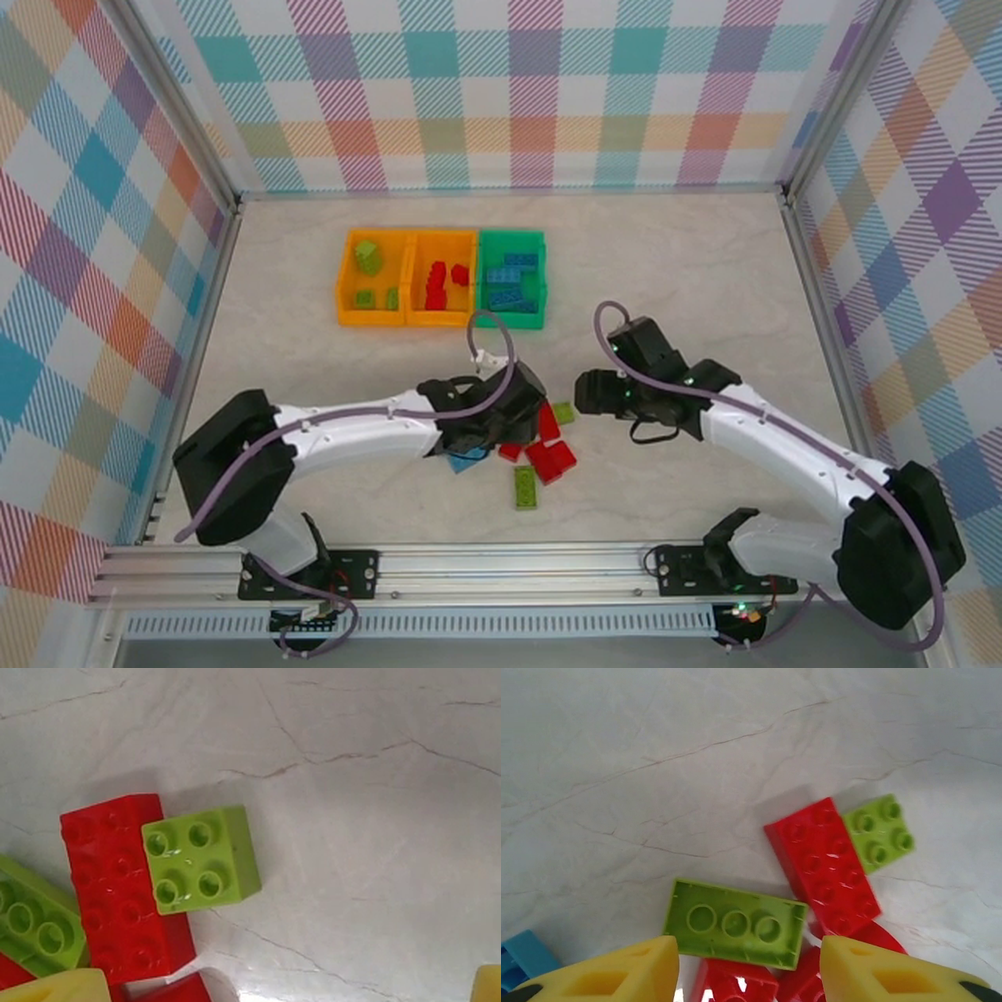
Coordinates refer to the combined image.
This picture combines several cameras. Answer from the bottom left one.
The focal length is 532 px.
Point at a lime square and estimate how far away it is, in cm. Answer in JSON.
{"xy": [203, 859], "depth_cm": 17.5}
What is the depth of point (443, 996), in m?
0.171
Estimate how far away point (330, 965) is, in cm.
18.2
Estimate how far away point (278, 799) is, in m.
0.187
